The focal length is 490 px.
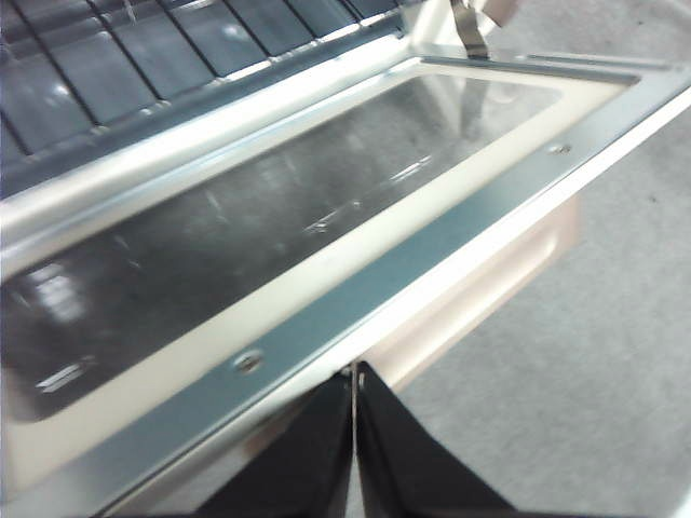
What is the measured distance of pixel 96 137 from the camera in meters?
0.240

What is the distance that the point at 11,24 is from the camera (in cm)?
24.1

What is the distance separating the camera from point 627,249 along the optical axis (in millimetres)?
333

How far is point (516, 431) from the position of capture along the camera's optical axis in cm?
26.6

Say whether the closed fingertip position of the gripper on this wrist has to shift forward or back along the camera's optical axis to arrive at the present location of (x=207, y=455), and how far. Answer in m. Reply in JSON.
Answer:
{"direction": "back", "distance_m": 0.023}

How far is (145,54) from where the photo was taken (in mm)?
255

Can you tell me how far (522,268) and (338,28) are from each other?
19.3 cm

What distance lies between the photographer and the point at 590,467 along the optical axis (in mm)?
269

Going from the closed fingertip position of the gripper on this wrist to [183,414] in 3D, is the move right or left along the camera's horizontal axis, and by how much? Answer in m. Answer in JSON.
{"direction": "left", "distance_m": 0.038}

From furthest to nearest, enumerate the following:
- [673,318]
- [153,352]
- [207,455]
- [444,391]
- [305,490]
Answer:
[673,318]
[444,391]
[153,352]
[207,455]
[305,490]

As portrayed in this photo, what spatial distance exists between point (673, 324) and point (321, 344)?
29.9 cm

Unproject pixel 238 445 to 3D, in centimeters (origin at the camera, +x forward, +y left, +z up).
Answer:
(10.3, 2.4, -3.9)

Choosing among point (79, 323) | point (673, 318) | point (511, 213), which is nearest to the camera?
point (511, 213)

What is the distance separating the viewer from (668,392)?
299 mm

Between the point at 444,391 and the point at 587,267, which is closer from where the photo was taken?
the point at 444,391

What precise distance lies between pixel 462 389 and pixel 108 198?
20.8cm

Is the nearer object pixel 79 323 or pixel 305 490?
pixel 305 490

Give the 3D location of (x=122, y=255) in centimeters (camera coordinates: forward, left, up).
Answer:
(21.3, 10.0, 0.2)

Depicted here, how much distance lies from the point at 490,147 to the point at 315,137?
0.317 ft

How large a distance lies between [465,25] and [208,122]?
0.151 meters

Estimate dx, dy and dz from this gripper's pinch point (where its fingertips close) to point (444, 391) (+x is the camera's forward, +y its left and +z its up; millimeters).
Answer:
(142, -48, -42)

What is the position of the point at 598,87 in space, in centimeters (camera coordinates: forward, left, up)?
(19.5, -9.7, 6.8)

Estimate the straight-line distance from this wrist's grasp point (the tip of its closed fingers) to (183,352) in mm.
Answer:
54

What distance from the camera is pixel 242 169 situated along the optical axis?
242mm

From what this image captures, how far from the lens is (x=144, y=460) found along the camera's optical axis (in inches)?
3.89

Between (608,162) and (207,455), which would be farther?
(608,162)

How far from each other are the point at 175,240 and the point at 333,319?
0.410ft
